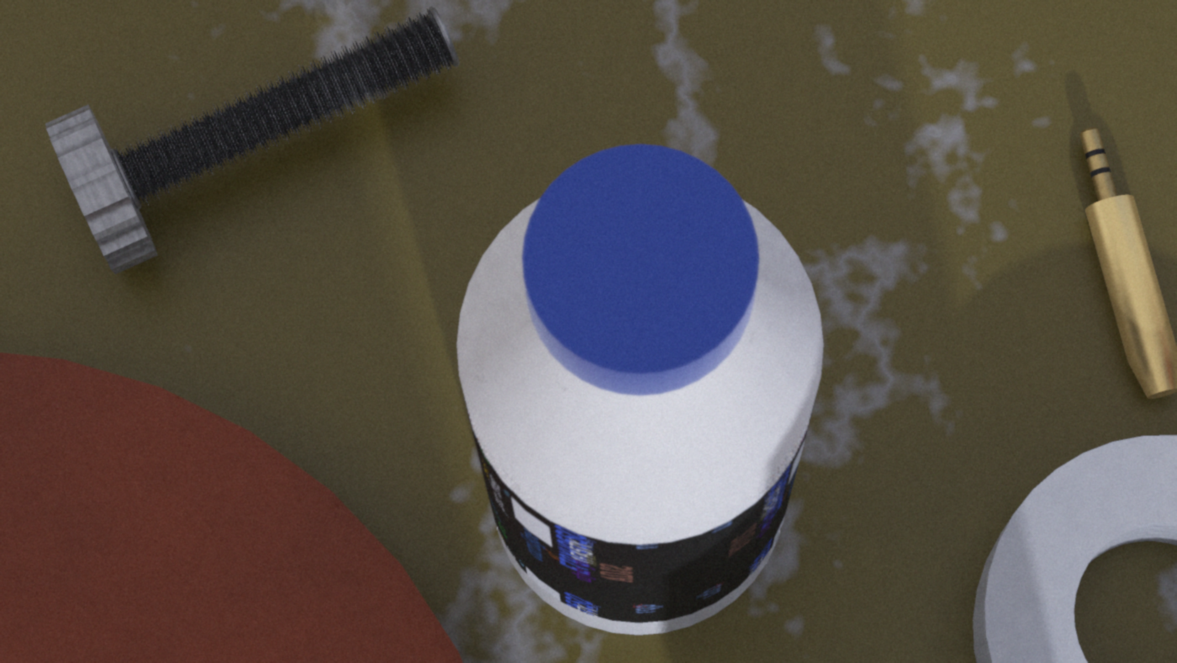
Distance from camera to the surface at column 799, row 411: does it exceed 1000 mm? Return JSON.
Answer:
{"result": false}
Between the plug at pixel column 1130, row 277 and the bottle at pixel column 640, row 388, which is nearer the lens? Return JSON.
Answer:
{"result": "bottle"}
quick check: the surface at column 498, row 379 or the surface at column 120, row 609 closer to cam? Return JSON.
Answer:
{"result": "surface at column 498, row 379"}
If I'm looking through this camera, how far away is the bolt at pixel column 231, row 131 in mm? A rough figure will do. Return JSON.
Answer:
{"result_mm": 548}
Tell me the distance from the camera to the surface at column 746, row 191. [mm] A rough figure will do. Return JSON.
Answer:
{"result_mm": 564}
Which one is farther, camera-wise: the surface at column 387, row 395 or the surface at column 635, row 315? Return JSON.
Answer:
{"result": "surface at column 387, row 395"}
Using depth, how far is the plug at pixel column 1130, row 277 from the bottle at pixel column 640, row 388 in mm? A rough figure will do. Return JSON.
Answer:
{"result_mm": 172}
